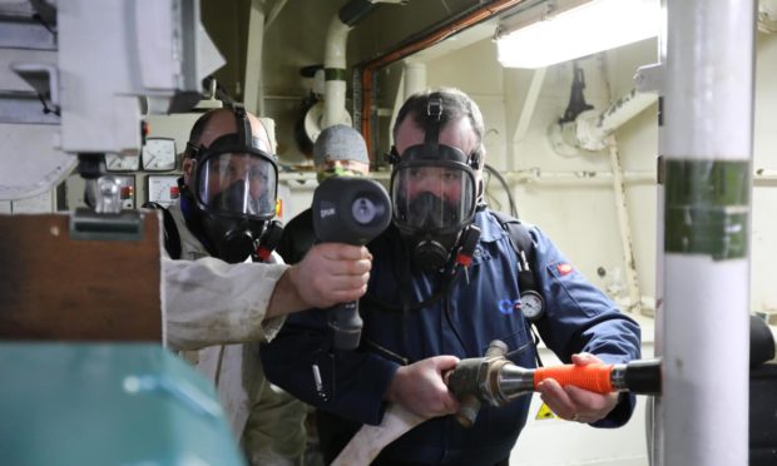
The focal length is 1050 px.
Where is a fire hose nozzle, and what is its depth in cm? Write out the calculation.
Location: (525, 381)
Endpoints: (448, 383), (661, 373)
Span in pixels = sqrt((661 - 448)^2 + (383 - 373)^2) = 213 px
Real span ≈ 34.6 cm
Distance from the camera = focal length * real span / span in pixels = 1050 * 34.6 / 213 = 170.6 cm
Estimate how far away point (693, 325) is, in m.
1.318
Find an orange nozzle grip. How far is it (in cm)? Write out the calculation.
Location: (578, 376)
Endpoints: (534, 373), (609, 378)
Span in pixels = sqrt((609 - 534)^2 + (378 - 373)^2) = 75 px
Real span ≈ 11.4 cm
Distance from the camera = focal length * real span / span in pixels = 1050 * 11.4 / 75 = 159.6 cm
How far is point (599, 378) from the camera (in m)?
1.549
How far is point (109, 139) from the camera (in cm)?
132.7
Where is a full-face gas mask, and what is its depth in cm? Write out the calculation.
Location: (434, 194)
Endpoints: (432, 269), (434, 95)
Span in pixels = sqrt((434 - 432)^2 + (269 - 95)^2) = 174 px
Real span ≈ 33.2 cm
Distance from the camera = focal length * real span / span in pixels = 1050 * 33.2 / 174 = 200.3 cm
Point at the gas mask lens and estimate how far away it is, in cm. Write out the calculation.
Location: (432, 198)
Endpoints: (392, 196), (473, 199)
Span in pixels = sqrt((473 - 392)^2 + (199 - 196)^2) = 81 px
Real span ≈ 15.3 cm
Distance from the camera = focal length * real span / span in pixels = 1050 * 15.3 / 81 = 198.3 cm
